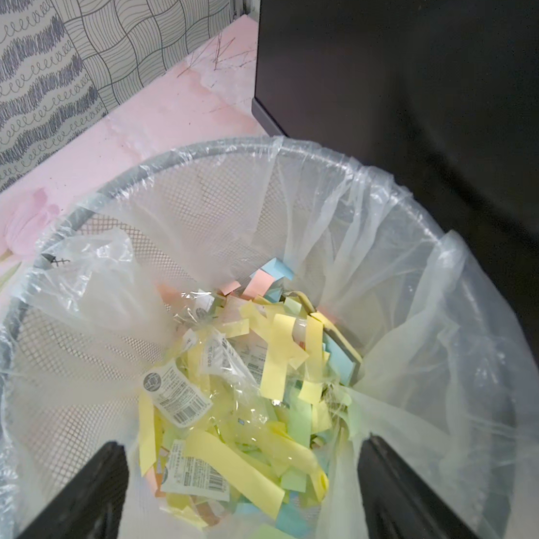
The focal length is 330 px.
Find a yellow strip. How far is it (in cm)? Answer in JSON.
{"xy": [206, 449], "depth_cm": 23.7}
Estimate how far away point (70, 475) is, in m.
0.170
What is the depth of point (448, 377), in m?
0.148
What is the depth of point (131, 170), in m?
0.187
